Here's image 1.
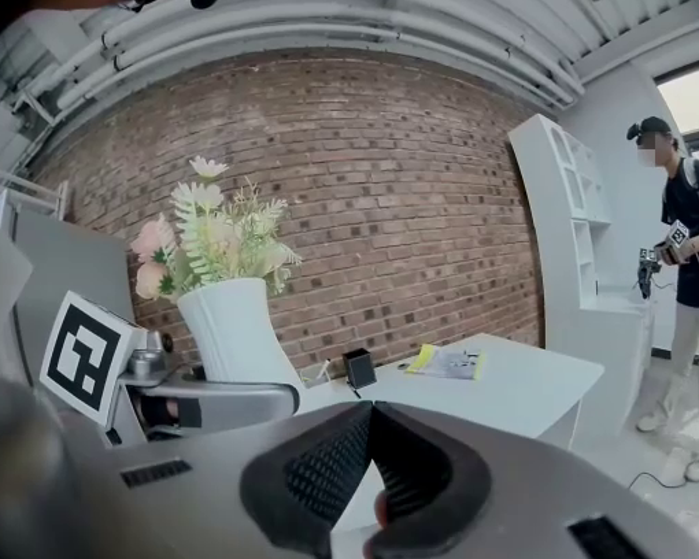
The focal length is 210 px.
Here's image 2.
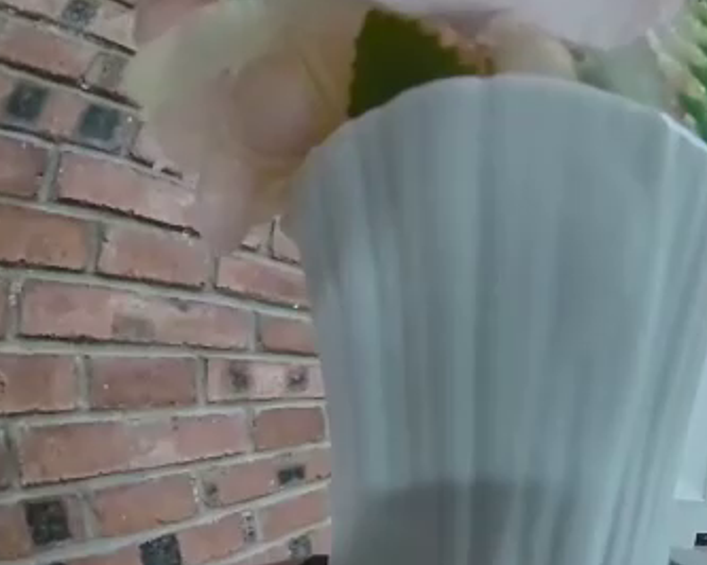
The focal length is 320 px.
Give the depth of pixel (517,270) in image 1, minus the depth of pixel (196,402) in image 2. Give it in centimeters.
66.9 centimeters

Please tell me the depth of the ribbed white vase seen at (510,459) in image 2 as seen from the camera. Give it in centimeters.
about 4.0 centimeters

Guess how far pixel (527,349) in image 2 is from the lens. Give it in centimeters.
about 4.4 centimeters

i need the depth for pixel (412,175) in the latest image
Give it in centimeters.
about 5.7 centimeters

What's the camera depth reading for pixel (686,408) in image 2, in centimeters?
about 3.4 centimeters

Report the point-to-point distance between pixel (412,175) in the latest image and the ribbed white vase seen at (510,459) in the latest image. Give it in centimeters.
about 5.0 centimeters

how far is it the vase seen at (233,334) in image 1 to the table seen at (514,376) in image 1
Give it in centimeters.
about 72.4 centimeters

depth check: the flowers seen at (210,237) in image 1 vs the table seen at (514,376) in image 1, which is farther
the table

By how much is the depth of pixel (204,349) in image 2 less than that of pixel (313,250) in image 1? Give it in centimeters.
47.9 centimeters

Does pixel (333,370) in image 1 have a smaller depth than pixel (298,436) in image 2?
no

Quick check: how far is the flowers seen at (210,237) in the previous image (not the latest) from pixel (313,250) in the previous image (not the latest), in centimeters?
about 69.5 centimeters

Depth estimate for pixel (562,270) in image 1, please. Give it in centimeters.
about 81.5 centimeters

